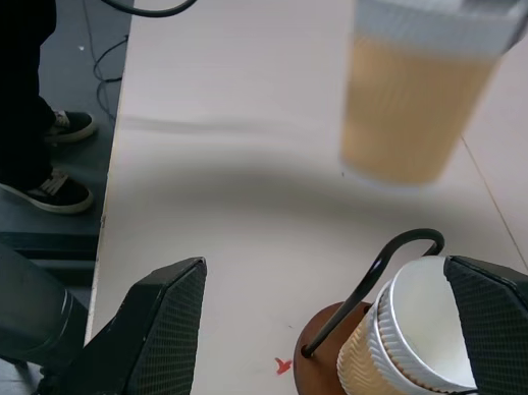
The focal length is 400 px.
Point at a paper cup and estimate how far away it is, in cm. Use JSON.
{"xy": [421, 281], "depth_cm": 21.4}
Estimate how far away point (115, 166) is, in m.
0.36
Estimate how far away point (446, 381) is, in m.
0.18
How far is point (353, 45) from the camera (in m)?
0.17
